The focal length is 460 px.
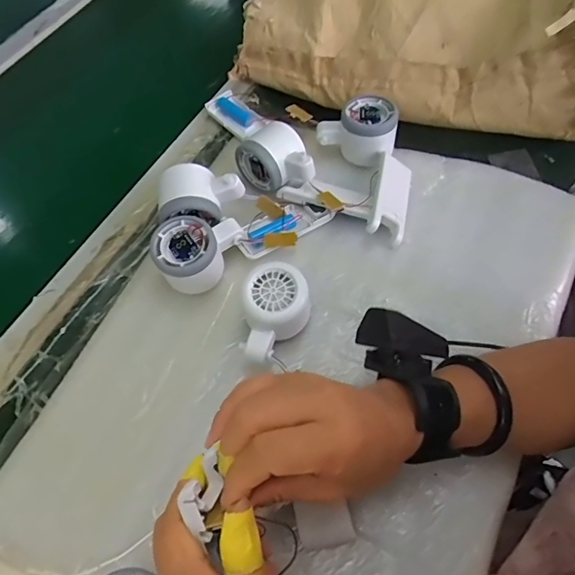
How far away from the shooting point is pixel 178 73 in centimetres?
67.8

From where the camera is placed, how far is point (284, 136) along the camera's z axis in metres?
0.461

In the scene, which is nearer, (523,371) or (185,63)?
(523,371)

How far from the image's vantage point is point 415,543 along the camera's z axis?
333 mm

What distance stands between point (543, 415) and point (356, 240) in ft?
0.695

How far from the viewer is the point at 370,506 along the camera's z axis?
1.123 ft

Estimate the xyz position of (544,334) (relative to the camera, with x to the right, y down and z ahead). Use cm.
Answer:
(22.8, 4.2, 40.8)

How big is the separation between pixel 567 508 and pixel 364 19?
49.5cm

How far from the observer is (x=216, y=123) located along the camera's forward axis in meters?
0.550

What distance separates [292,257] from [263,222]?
0.052 m

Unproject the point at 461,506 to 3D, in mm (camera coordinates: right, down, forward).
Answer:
(129, 162, 341)

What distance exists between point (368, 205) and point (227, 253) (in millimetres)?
144

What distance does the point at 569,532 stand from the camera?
0.911 feet

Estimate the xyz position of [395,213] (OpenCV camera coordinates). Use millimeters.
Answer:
(106, -72, 450)

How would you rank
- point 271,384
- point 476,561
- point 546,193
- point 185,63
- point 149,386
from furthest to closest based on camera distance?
point 185,63, point 546,193, point 149,386, point 476,561, point 271,384

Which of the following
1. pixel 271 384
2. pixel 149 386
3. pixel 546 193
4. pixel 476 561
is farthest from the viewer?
pixel 546 193

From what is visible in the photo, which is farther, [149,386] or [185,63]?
[185,63]

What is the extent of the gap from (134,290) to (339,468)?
0.940 ft

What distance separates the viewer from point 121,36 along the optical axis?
2.260 ft

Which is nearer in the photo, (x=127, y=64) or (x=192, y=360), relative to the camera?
(x=192, y=360)

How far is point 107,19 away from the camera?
69.6 cm

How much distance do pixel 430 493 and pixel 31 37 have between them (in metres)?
0.775

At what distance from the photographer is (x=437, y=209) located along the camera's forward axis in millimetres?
473
